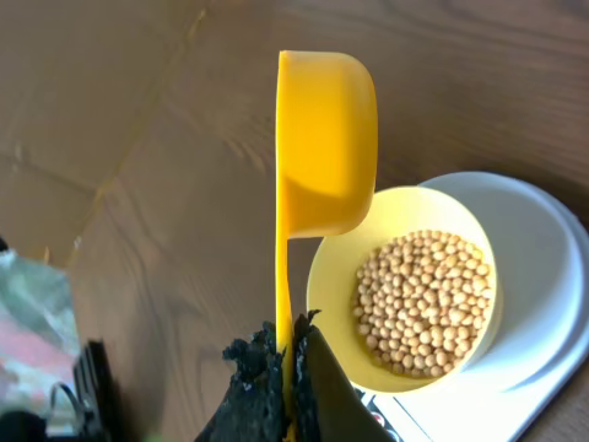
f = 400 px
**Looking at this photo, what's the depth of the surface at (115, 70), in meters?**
About 0.796 meters.

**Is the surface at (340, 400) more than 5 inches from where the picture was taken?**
No.

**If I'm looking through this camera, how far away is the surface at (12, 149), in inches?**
About 30.0 inches.

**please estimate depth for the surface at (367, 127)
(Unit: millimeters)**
About 119 millimeters.

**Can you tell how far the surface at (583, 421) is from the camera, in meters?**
About 0.218 meters.

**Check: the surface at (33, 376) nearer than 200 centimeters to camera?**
Yes.

